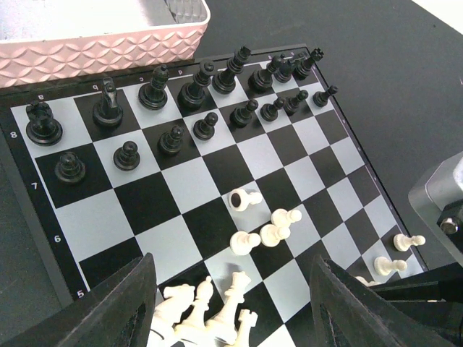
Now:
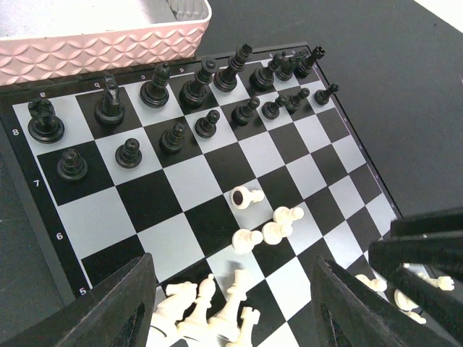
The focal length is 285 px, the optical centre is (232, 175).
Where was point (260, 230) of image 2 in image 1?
[258, 232]
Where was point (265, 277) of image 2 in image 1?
[262, 280]
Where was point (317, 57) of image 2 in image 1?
[316, 59]
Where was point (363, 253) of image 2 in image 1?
[361, 255]
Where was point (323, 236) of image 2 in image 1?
[320, 238]
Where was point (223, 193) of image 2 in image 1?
[221, 195]
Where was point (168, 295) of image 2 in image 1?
[165, 297]
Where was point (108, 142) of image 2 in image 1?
[106, 144]
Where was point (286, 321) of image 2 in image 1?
[284, 323]
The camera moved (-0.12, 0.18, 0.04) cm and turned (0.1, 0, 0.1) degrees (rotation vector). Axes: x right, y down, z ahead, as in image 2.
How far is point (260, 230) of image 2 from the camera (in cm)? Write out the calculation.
Match in image 1: (258, 232)
Lens distortion: small
Corrected for the turn = (258, 232) rotated by (-0.1, 0, -0.1) degrees = (258, 232)
Shift in x = 258 - 260 = -2 px, too small to triangulate
Estimated depth ≈ 20.3 cm
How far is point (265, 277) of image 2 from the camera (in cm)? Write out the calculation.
Match in image 1: (262, 280)
Lens distortion: small
Corrected for the turn = (262, 280) rotated by (-0.1, 0, -0.1) degrees = (262, 281)
Shift in y = 281 - 277 = 4 px, too small to triangulate
Estimated depth ≈ 19.2 cm
